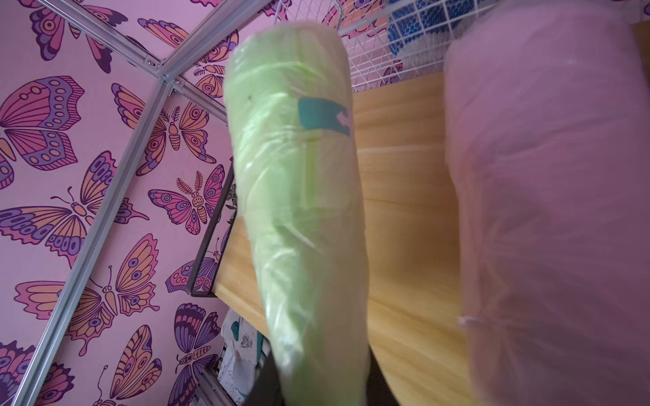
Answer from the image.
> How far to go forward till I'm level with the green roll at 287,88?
2.2 centimetres
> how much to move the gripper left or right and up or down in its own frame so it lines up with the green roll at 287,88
1.1 centimetres to the left and 8.5 centimetres up
